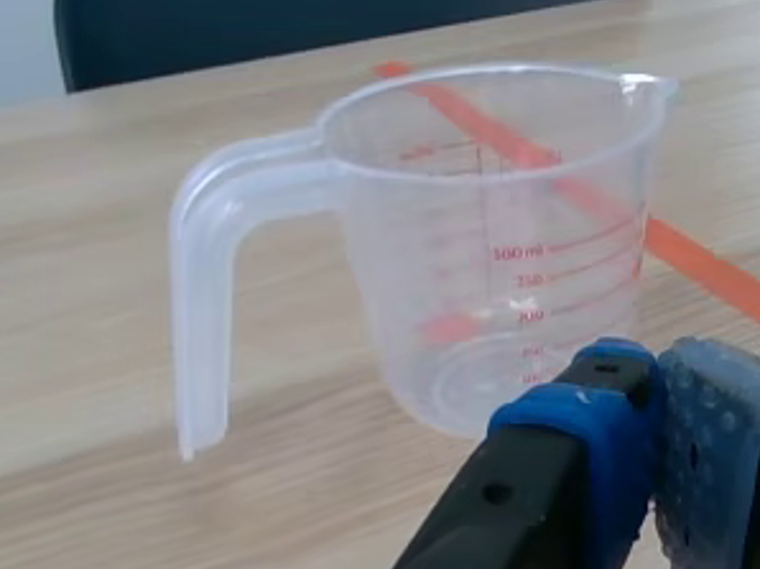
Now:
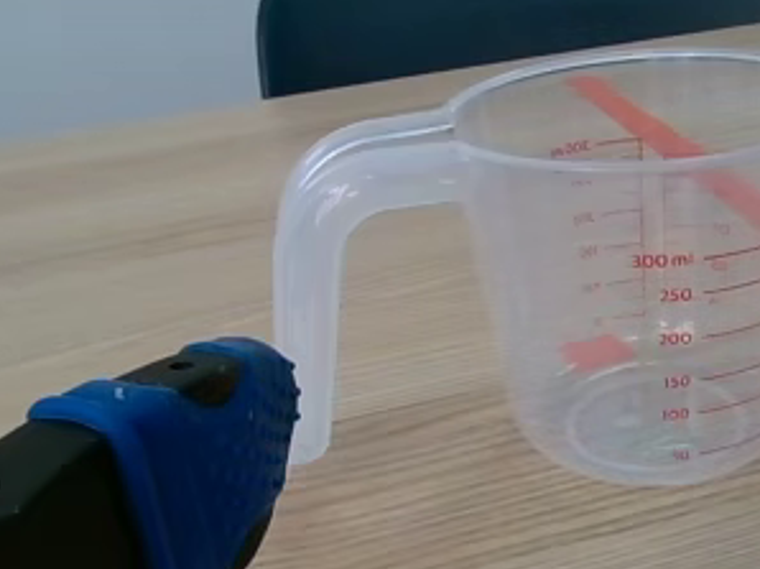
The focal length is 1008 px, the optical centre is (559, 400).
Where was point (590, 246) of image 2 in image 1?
[456, 243]
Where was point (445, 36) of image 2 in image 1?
[250, 25]
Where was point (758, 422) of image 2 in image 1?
hidden
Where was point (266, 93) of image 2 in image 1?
[71, 86]
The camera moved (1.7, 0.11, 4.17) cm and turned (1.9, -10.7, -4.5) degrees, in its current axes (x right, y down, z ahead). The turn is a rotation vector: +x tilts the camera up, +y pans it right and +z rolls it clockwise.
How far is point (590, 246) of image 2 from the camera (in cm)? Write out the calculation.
Same point in image 1: (456, 243)
Lens distortion: small
Corrected for the turn = (456, 243) rotated by (-1.9, 10.7, 4.5) degrees = (656, 277)
Shift in x = 656 - 590 = 66 px
Pixels from centre = 656 - 559 = 97 px
Depth = (focal length × move right - pixels from centre × move ahead) / shift = (1008 × 1.7 - 97 × 4.17) / 66 = (1713.6 - 404.49) / 66 = 1309.11 / 66 = 19.8 cm
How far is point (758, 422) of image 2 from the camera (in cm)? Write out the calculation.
Same point in image 1: hidden, so can't triangulate
Depth by eye ≈ 23.4 cm
